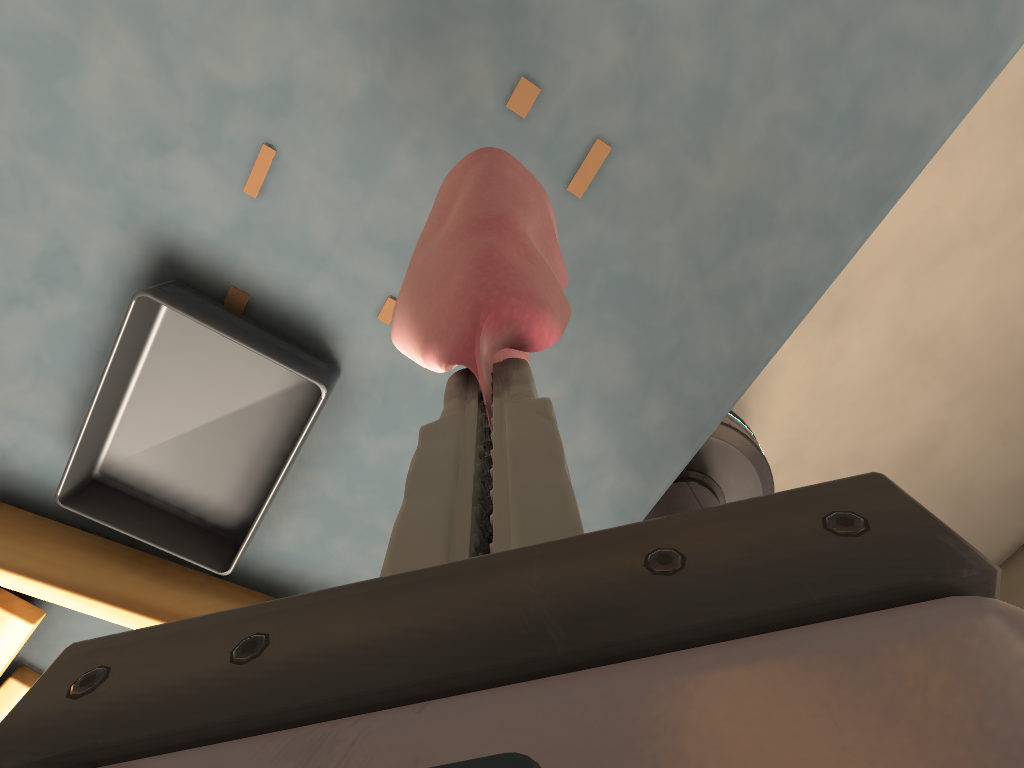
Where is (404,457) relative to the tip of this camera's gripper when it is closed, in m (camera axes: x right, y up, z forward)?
(-0.096, -0.065, 0.360)

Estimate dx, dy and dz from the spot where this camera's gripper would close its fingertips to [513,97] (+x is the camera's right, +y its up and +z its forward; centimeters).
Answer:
(0.6, 22.1, 25.1)

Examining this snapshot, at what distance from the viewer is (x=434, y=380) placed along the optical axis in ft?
1.702

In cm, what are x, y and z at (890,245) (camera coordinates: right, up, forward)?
(83.0, 30.4, 126.3)

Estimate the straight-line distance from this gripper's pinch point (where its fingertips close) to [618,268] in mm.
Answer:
332

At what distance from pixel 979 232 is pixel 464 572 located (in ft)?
5.274

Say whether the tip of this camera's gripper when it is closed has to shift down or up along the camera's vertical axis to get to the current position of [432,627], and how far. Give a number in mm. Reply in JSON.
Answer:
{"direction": "down", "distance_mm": 23}

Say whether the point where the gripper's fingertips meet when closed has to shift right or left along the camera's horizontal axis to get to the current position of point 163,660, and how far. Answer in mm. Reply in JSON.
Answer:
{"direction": "left", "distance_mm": 38}

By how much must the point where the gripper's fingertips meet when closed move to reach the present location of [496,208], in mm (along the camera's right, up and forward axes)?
(0, 69, 26)

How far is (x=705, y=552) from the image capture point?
0.066 metres

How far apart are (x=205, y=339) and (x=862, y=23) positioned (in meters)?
0.576

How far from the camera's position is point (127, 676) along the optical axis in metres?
0.070

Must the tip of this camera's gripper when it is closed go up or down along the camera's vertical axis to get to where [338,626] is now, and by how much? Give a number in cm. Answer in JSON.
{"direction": "down", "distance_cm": 2.5}

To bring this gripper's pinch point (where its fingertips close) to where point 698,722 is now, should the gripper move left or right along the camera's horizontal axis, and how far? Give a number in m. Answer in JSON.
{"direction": "right", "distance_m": 0.021}

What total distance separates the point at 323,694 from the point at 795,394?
1.498 meters

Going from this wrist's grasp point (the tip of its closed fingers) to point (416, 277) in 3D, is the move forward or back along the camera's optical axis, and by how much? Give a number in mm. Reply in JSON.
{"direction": "forward", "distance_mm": 39}

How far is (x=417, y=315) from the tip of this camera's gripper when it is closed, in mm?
41

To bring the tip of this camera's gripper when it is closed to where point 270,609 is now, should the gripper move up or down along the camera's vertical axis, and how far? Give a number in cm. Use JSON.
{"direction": "down", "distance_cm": 2.5}

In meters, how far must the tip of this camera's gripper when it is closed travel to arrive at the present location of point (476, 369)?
0.035

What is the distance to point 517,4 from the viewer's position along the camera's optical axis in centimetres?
41.8
